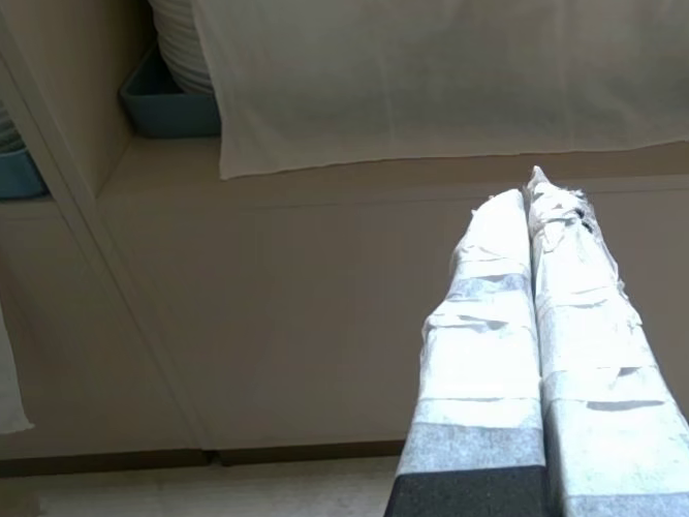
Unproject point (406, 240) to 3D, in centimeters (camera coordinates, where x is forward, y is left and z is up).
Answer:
(56.1, -5.4, 1.5)

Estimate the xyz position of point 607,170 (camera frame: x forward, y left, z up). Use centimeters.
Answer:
(50.9, -21.4, 7.2)

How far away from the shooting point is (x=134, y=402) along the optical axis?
0.74m

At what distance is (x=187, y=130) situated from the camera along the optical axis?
0.61 meters

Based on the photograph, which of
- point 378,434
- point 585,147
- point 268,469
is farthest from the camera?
point 268,469

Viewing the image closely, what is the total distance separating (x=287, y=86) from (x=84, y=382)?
376mm

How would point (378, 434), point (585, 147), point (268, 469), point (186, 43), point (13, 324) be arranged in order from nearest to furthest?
point (585, 147), point (186, 43), point (13, 324), point (378, 434), point (268, 469)

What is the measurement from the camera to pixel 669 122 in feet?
1.70

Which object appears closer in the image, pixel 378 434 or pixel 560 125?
pixel 560 125

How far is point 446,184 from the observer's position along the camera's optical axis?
525 mm

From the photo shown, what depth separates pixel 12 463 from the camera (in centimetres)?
85.5

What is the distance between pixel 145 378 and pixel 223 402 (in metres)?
0.08

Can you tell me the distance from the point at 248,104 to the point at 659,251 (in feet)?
1.23

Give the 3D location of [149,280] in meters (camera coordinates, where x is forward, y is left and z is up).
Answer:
(0.620, 0.166, -0.019)

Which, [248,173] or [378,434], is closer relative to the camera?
[248,173]

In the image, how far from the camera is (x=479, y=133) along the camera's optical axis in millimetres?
547

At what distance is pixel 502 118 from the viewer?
21.40 inches

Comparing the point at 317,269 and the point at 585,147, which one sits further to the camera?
the point at 317,269

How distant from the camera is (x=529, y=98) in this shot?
535 mm

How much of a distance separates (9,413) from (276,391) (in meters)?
0.24

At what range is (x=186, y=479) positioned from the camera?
0.83 metres

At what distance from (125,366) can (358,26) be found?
40.5cm

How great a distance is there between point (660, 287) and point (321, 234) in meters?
0.31
